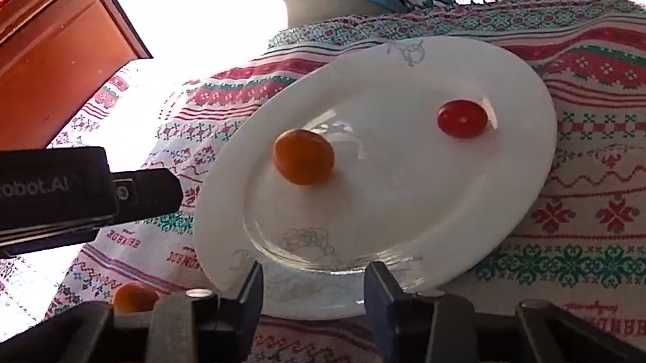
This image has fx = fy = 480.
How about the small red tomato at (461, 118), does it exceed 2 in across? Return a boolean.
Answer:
false
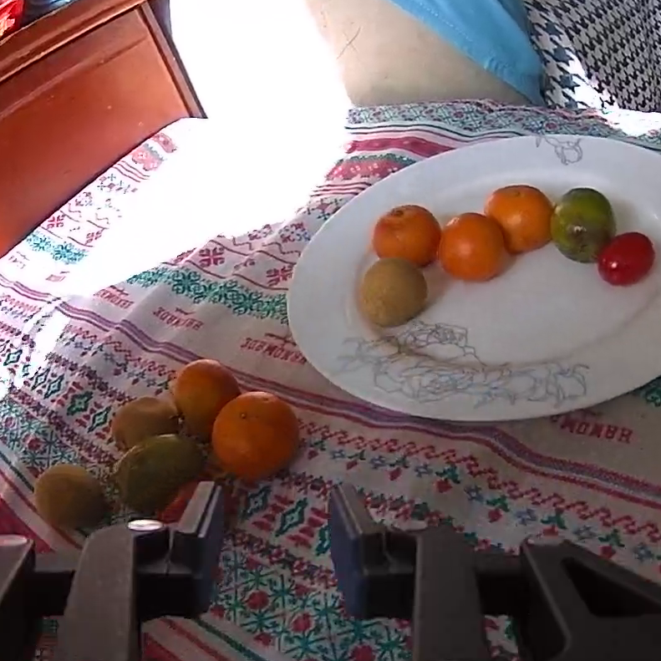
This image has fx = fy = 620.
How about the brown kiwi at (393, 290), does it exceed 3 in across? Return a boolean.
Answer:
false
